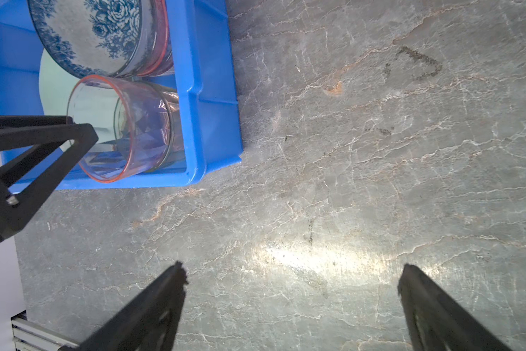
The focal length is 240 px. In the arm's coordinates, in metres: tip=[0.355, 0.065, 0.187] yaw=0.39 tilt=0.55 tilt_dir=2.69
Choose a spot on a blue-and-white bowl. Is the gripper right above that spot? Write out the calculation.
Blue-and-white bowl: pixel (89, 13)
Going straight down, the gripper lands at: (349, 182)
Error right in the picture ~ -0.253 m
Error up in the picture ~ 0.165 m
Picture right, in the arm's axes = (cos(yaw), sin(yaw)) = (cos(0.39), sin(0.39)) = (0.925, 0.380)
Picture up, in the arm's axes = (-sin(yaw), cos(yaw)) = (-0.380, 0.925)
Move = error right * picture right + error up * picture up = -0.253 * (0.925, 0.380) + 0.165 * (-0.380, 0.925) = (-0.297, 0.056) m
Goal = tip + move = (0.355, 0.065) + (-0.297, 0.056) = (0.058, 0.121) m
Distance to move = sqrt((-0.297)**2 + 0.056**2) = 0.302 m
Lined up (within 0.02 m)? 0.302 >= 0.02, so no
